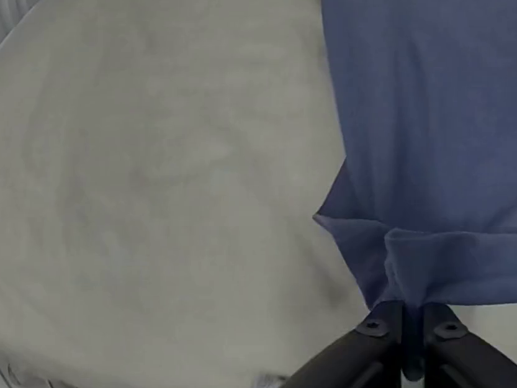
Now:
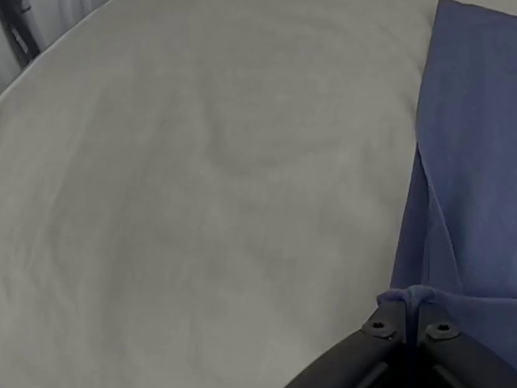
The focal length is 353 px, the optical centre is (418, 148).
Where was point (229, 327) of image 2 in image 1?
[163, 141]
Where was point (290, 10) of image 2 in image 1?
out of view
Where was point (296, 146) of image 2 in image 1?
[213, 26]
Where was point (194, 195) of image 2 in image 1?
[137, 76]
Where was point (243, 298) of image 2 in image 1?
[174, 120]
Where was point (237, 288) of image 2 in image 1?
[170, 116]
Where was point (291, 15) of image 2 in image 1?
out of view
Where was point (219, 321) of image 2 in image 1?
[156, 140]
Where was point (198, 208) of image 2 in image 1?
[140, 81]
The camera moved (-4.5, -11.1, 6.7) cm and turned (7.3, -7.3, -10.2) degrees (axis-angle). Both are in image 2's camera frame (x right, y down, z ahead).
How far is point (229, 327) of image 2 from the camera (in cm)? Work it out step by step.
Same point in image 1: (163, 141)
Lens distortion: too large to triangulate
Depth by eye ≈ 17.0 cm
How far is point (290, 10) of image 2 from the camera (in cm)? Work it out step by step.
Same point in image 1: out of view, so can't triangulate
Depth by eye ≈ 45.2 cm
